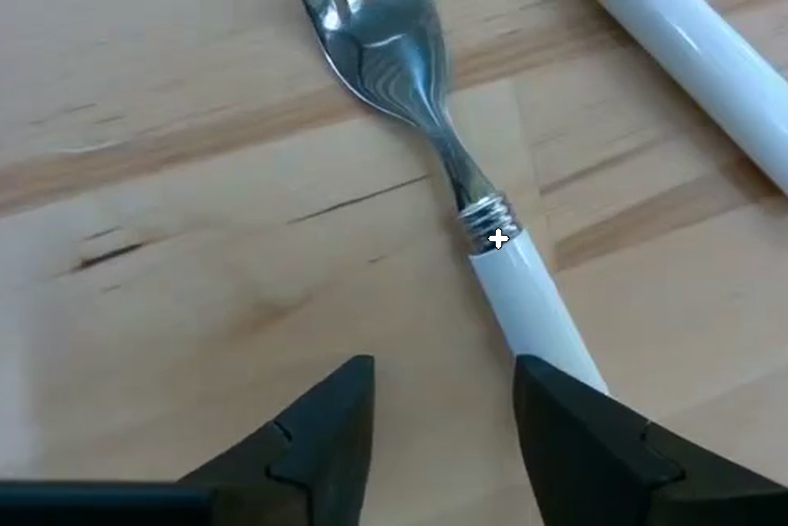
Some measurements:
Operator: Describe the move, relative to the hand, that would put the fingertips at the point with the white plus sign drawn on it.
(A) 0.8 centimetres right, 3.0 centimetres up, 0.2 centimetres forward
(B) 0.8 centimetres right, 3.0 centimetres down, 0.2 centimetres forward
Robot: A
